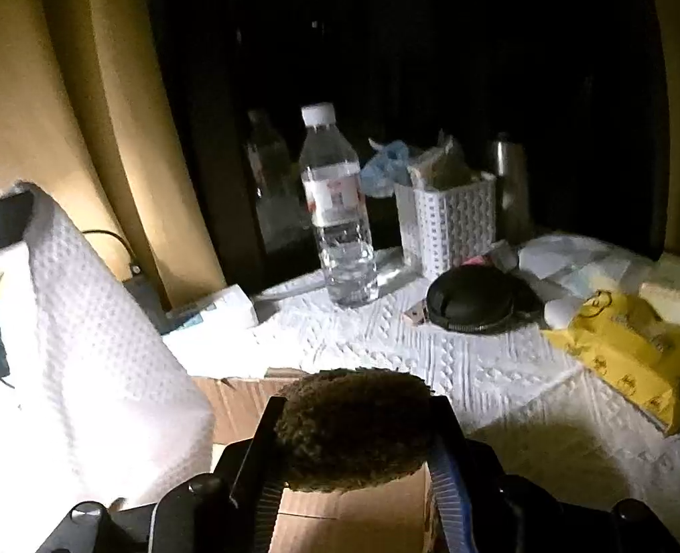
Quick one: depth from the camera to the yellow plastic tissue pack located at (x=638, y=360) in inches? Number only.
9.5

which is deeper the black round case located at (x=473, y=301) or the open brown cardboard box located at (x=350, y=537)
black round case

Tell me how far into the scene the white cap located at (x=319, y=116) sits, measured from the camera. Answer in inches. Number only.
15.3

